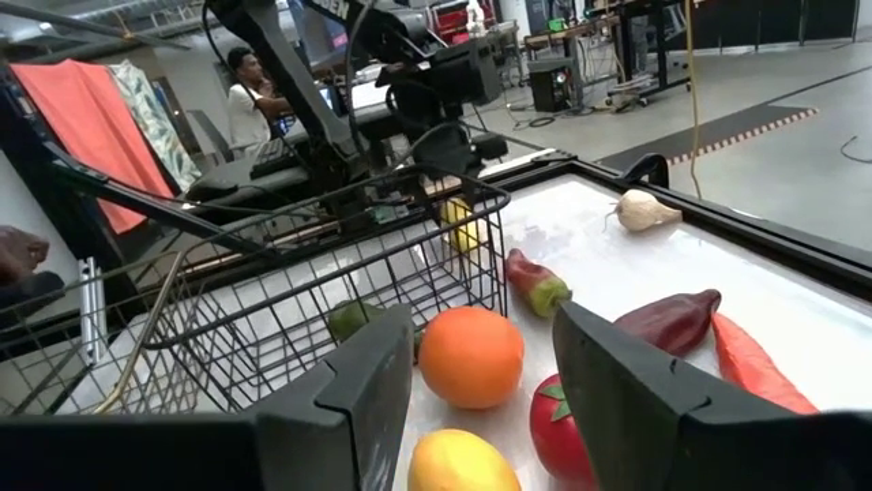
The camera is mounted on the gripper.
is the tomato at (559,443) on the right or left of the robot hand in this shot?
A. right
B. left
A

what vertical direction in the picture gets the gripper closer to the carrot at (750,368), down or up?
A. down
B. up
A

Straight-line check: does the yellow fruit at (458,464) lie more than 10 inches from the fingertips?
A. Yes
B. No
B

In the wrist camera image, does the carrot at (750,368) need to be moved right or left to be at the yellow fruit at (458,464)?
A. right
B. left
B

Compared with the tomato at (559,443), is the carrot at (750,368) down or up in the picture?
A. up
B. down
A

